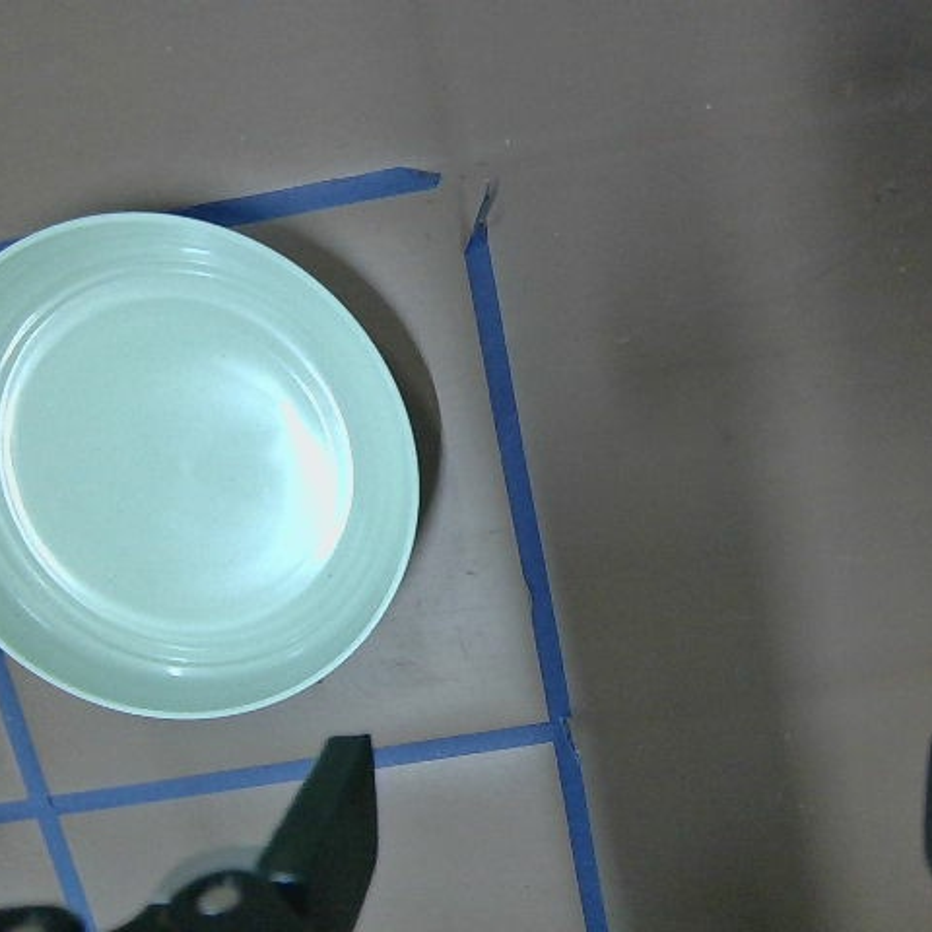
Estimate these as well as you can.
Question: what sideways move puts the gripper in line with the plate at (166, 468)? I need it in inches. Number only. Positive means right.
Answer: -6.8

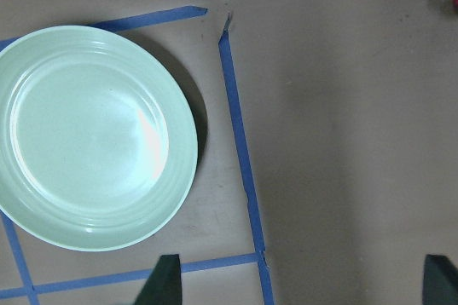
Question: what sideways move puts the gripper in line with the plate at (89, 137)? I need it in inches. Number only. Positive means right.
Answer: -6.7

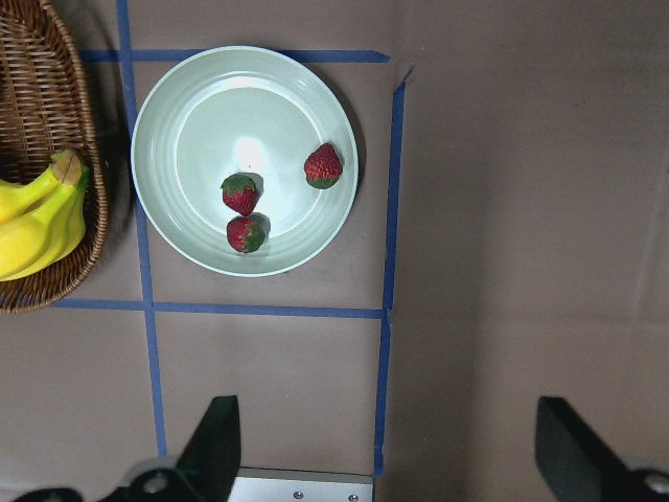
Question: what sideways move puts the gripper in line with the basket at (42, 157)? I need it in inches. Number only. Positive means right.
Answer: -11.3

